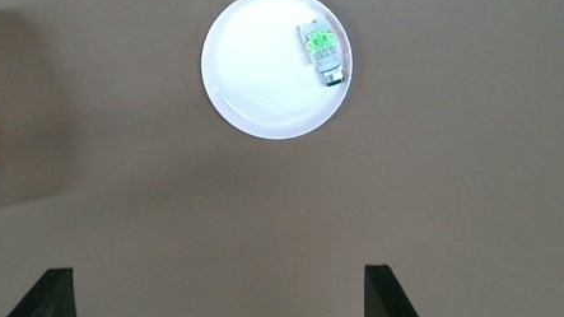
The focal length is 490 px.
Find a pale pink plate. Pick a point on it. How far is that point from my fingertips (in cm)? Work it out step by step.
Where the fingertips would meet: pixel (219, 275), depth ~ 16.4 cm
Pale pink plate: pixel (257, 74), depth ~ 62.2 cm
Ahead = object depth - fingertip depth = 62.2 - 16.4 = 45.8 cm
Right of the fingertips ~ 1.8 cm
Down from the fingertips ~ -8.7 cm
Total distance = sqrt(ahead**2 + right**2 + down**2) = sqrt(45.8**2 + 1.8**2 + (-8.7)**2) = 46.7 cm
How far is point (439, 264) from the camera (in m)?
0.65
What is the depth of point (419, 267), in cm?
65.1
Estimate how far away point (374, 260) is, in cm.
65.3
